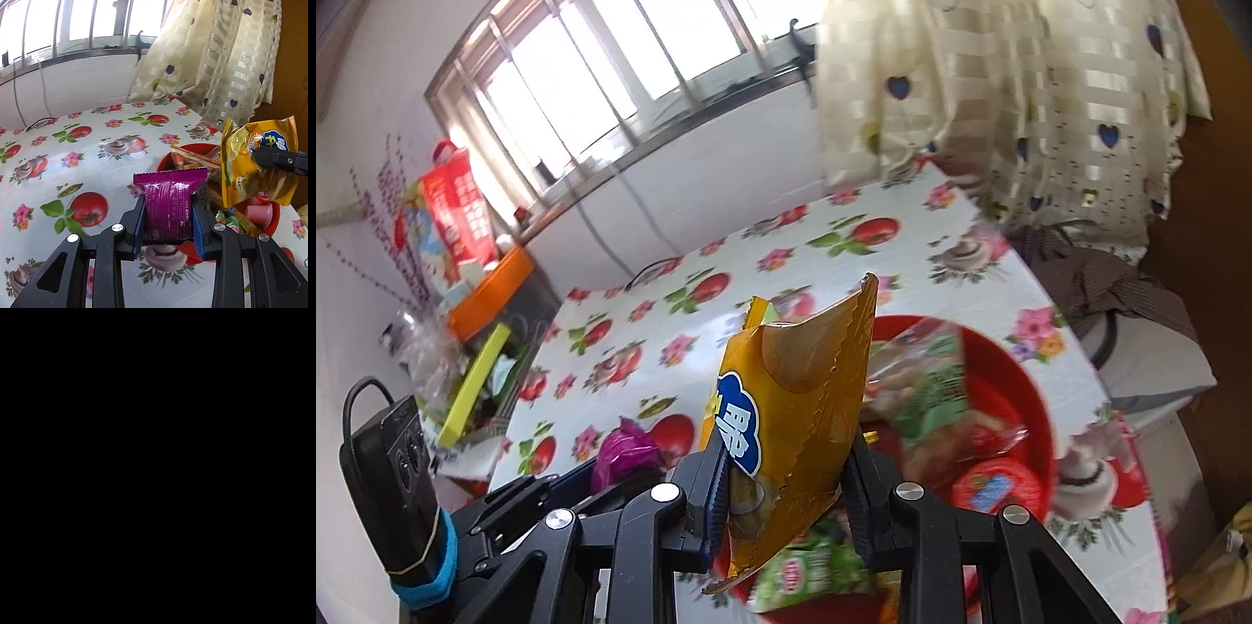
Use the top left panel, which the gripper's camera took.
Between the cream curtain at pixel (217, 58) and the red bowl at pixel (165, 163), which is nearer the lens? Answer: The red bowl, by the look of it.
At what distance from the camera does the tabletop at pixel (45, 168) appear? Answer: Its depth is about 272 mm.
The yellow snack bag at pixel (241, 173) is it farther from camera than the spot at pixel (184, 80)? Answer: no
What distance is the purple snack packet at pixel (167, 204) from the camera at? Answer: Maybe 100 mm.
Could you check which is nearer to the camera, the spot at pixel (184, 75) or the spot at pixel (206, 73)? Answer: Should be the spot at pixel (206, 73).
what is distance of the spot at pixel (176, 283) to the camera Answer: 137 mm.
